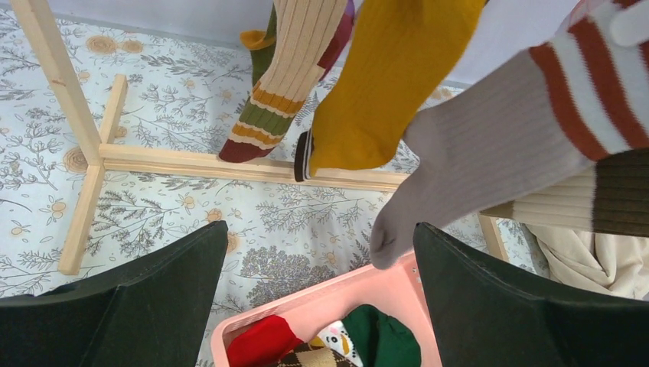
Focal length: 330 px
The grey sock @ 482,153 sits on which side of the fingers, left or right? Right
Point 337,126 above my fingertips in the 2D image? Yes
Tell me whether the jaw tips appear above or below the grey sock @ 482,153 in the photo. Below
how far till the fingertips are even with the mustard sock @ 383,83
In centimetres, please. 13.3 centimeters
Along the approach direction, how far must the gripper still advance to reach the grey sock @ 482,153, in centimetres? 7.3 centimeters
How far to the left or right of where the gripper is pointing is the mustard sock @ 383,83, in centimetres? Right 4.4 centimeters
